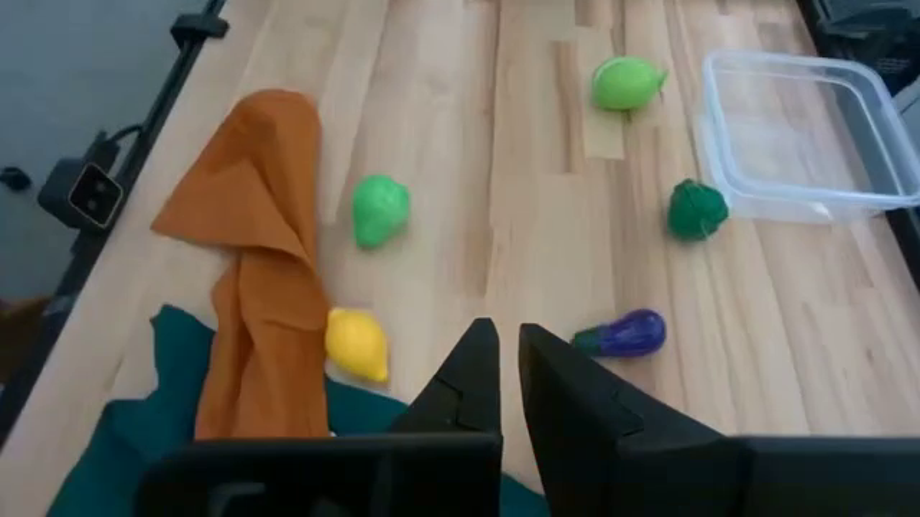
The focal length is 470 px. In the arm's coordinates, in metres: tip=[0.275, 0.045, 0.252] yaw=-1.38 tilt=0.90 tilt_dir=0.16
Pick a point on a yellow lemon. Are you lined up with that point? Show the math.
Yellow lemon: at (355, 338)
Going straight down, the gripper lands at: (459, 474)
Offset right in the picture ~ -0.075 m
Offset up in the picture ~ 0.085 m
Picture right, in the arm's axes = (cos(yaw), sin(yaw)) = (cos(-1.38), sin(-1.38)) = (0.190, -0.982)
Picture up, in the arm's axes = (-sin(yaw), cos(yaw)) = (0.982, 0.190)
Move = offset right * picture right + offset up * picture up = -0.075 * (0.190, -0.982) + 0.085 * (0.982, 0.190) = (0.069, 0.090) m
Goal = tip + move = (0.275, 0.045) + (0.069, 0.090) = (0.344, 0.135) m
Distance to move = sqrt(0.069**2 + 0.090**2) = 0.113 m
Lined up (within 0.02 m)? 0.113 >= 0.02, so no
